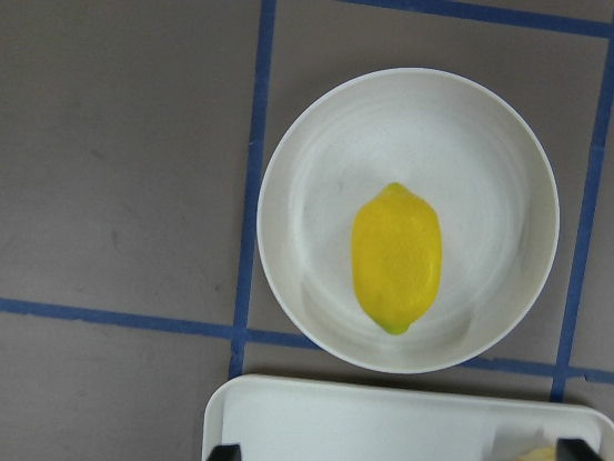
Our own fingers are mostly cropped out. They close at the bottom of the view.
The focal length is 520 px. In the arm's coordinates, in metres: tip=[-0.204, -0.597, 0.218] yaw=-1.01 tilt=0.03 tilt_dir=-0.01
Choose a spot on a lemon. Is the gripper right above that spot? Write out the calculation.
Lemon: pixel (395, 239)
Where the gripper would land: (370, 322)
Error right in the picture ≈ 0.014 m
Error up in the picture ≈ 0.061 m
Picture right, in the arm's axes = (cos(yaw), sin(yaw)) = (cos(-1.01), sin(-1.01)) = (0.532, -0.847)
Picture up, in the arm's axes = (-sin(yaw), cos(yaw)) = (0.847, 0.532)
Move = error right × picture right + error up × picture up = 0.014 × (0.532, -0.847) + 0.061 × (0.847, 0.532) = (0.059, 0.021) m
New position = tip + move = (-0.204, -0.597) + (0.059, 0.021) = (-0.145, -0.576) m
Distance to move = √(0.059² + 0.021²) = 0.063 m
Lined up (within 0.02 m)? 0.063 ≥ 0.02, so no
